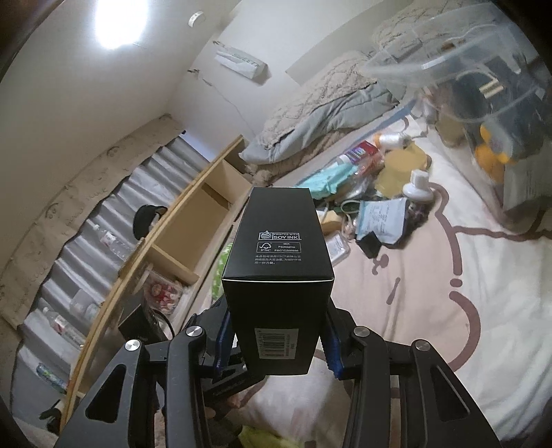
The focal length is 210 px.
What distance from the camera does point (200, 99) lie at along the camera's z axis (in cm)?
121.5

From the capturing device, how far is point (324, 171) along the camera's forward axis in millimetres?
453

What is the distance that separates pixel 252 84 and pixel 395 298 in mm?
1392

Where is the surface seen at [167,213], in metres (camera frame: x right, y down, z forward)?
(-0.477, -0.106, 0.830)

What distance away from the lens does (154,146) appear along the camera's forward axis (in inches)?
46.69

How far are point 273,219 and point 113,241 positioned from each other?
0.874 meters

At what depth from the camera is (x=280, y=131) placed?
89.4 cm

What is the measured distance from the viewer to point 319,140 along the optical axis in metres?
0.832

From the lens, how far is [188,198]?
95.0 cm

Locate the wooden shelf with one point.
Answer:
[204, 221]

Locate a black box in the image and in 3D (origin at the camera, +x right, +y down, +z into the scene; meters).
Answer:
(278, 262), at (0.000, 0.009, 0.080)

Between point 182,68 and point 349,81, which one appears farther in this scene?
point 182,68

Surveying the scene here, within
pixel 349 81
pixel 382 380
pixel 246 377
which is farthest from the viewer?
pixel 349 81

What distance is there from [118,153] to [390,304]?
149.5cm

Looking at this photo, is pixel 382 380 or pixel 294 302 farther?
pixel 294 302

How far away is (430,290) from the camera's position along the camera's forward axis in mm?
182

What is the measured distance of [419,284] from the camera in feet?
0.645

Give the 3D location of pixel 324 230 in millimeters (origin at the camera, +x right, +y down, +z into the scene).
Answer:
(93, -15, 416)

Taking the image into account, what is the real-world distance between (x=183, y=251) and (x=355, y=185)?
96.7 cm
